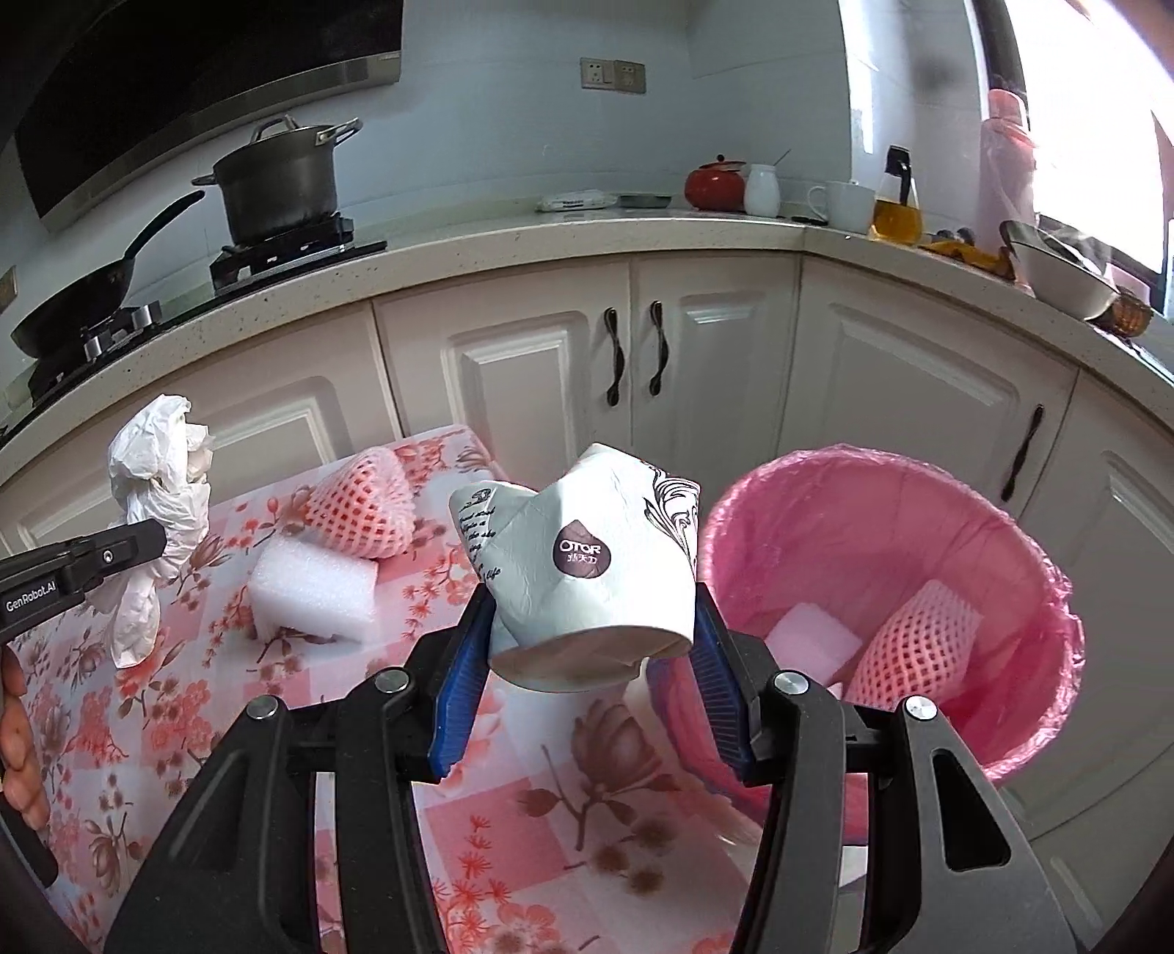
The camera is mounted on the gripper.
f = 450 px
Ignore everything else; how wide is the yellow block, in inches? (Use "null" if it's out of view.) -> null
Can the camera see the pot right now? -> Yes
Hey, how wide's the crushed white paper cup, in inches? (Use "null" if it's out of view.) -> 2.0
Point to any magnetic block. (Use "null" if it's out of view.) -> null
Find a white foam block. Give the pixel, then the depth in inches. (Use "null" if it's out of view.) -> (312, 588), 9.1 in
